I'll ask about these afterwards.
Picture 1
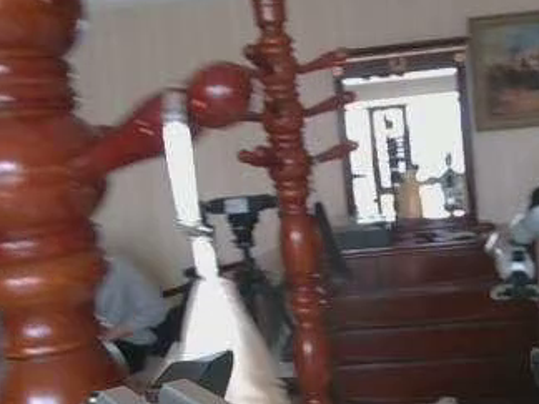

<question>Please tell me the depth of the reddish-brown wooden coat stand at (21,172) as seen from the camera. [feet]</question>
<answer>1.2</answer>
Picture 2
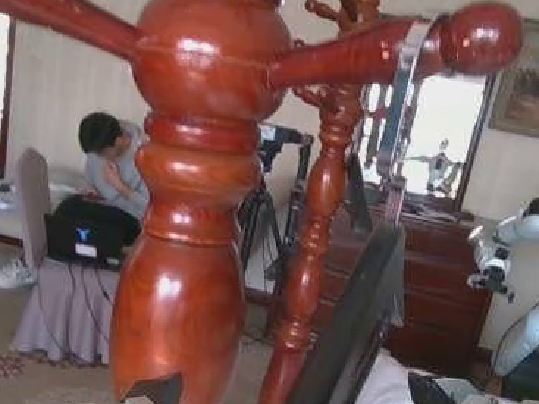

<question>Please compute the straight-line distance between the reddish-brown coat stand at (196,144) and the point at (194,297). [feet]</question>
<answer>0.3</answer>
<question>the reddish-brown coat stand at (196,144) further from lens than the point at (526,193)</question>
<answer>No.</answer>
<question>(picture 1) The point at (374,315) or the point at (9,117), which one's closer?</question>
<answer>point at (9,117)</answer>
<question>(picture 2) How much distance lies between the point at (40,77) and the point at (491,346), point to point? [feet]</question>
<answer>11.2</answer>
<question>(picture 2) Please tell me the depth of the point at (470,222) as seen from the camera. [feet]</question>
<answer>10.2</answer>
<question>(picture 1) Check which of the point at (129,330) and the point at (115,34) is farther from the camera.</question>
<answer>point at (115,34)</answer>
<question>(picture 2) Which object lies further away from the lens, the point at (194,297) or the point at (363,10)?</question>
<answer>point at (363,10)</answer>
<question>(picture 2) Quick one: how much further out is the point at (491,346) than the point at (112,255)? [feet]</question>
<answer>2.9</answer>
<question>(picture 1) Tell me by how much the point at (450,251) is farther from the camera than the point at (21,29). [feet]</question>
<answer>9.0</answer>
